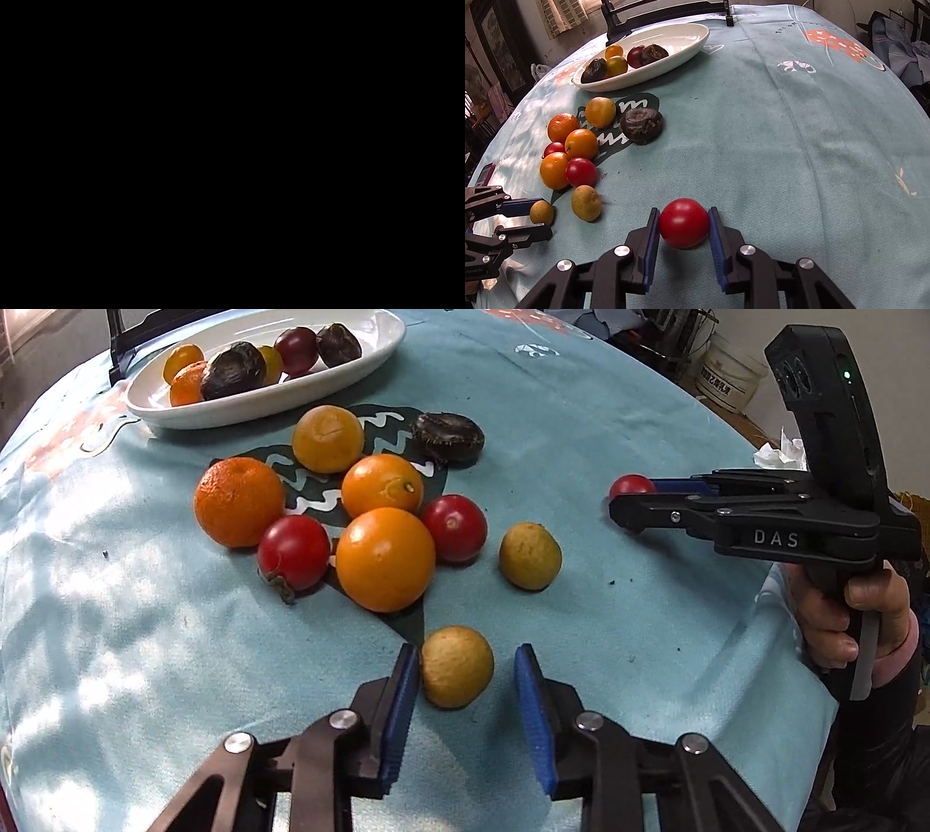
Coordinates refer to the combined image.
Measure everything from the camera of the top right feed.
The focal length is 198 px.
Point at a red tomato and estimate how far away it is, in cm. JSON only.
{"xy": [683, 223], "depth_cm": 10.5}
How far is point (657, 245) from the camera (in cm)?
10.0
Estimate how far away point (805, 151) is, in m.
0.136
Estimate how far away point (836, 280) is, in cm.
7.5
